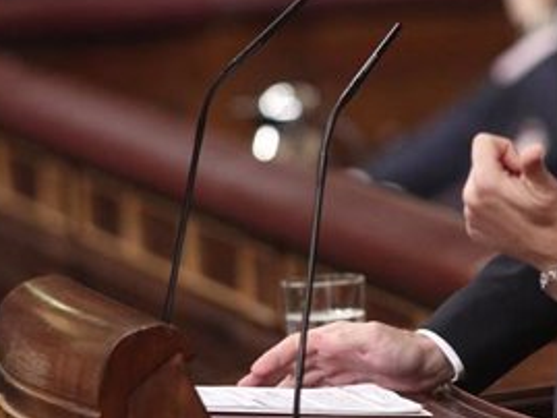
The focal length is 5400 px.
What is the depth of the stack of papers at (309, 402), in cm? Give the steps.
Endpoints: (200, 401), (415, 401)
Actual size ≈ 18.2 cm
Size in pixels = 415 - 200 = 215 px
Distance from the camera = focal length × actual size / size in pixels = 5400 × 18.2 / 215 = 457.1 cm
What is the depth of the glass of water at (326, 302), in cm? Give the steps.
Endpoints: (283, 306), (366, 291)
Actual size ≈ 8.6 cm
Size in pixels = √((366 - 283)² + (306 - 291)²) = 84 px
Distance from the camera = focal length × actual size / size in pixels = 5400 × 8.6 / 84 = 552.9 cm
